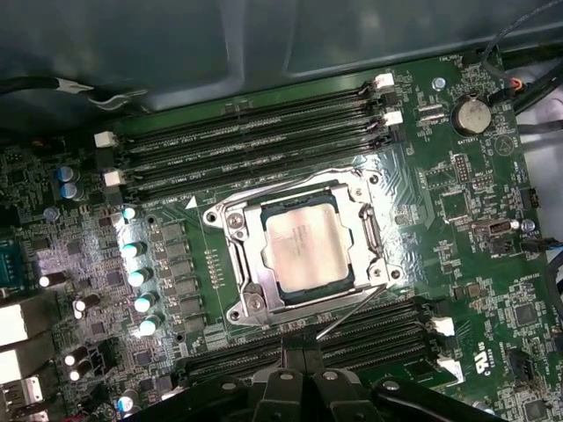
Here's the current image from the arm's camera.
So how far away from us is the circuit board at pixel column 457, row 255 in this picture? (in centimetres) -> I'd say 20.5 centimetres.
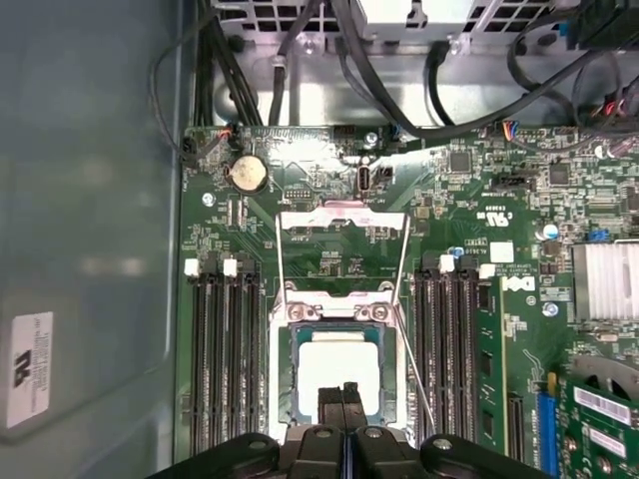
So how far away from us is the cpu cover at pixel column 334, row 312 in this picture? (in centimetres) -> I'd say 21.8 centimetres.
